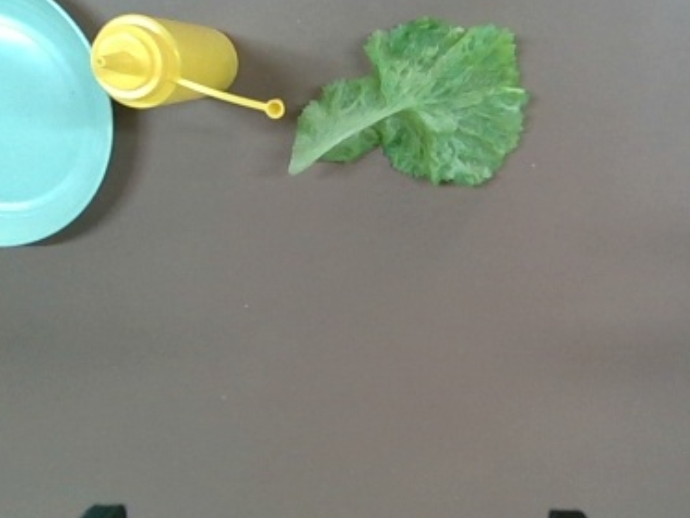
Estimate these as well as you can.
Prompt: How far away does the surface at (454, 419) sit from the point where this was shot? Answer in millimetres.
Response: 576 mm.

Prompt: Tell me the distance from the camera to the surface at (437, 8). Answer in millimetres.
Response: 491 mm.

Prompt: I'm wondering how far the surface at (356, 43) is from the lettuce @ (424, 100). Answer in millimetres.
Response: 65 mm.

